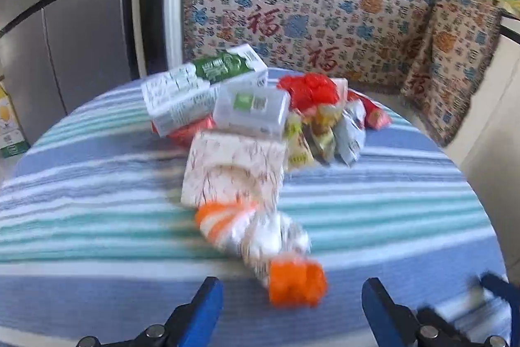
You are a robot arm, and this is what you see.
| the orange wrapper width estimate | 3.9 cm |
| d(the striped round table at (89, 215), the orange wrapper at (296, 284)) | 21.2 cm |
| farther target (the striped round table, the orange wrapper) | The striped round table |
